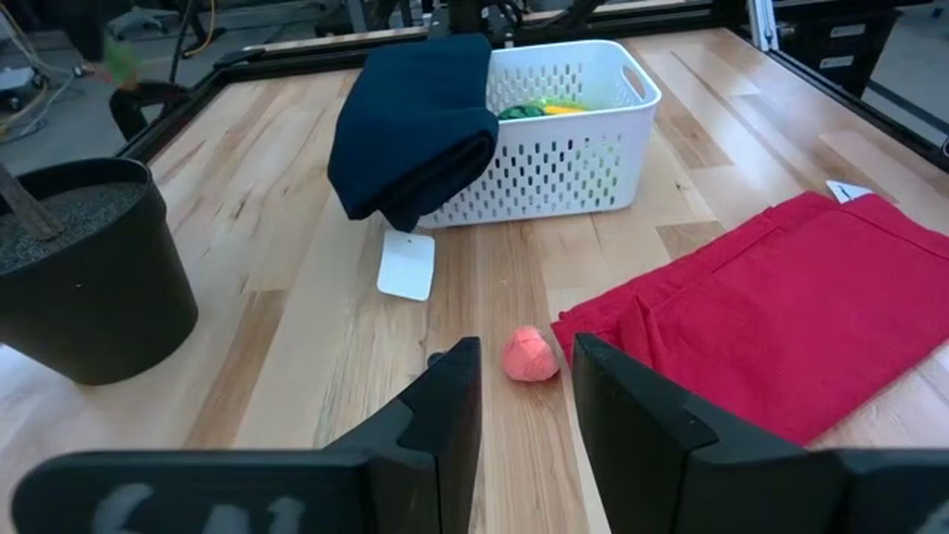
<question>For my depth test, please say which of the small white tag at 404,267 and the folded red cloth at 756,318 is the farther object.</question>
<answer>The small white tag</answer>
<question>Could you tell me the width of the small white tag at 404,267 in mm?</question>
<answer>Around 36 millimeters</answer>
